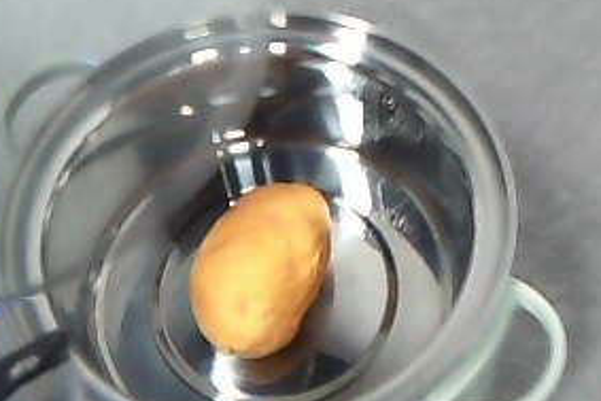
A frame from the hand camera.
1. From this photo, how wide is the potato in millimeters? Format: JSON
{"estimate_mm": 63}
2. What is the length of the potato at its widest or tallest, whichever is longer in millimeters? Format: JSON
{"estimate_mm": 93}
